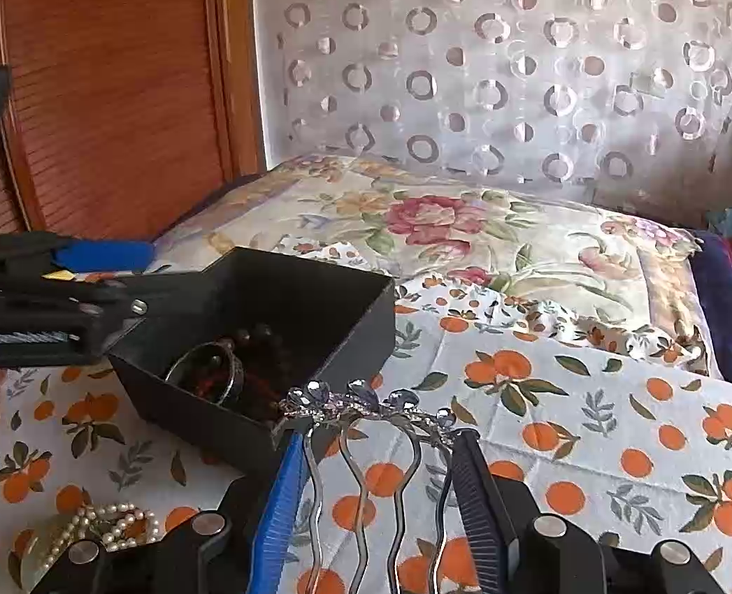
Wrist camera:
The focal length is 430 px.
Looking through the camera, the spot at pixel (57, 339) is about 4.7 in away.
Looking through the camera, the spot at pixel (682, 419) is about 8.6 in away.
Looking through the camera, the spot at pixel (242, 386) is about 9.6 in away.
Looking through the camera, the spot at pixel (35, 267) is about 6.8 in away.
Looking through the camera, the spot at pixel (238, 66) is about 76.6 in away.
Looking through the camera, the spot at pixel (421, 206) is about 46.8 in away.
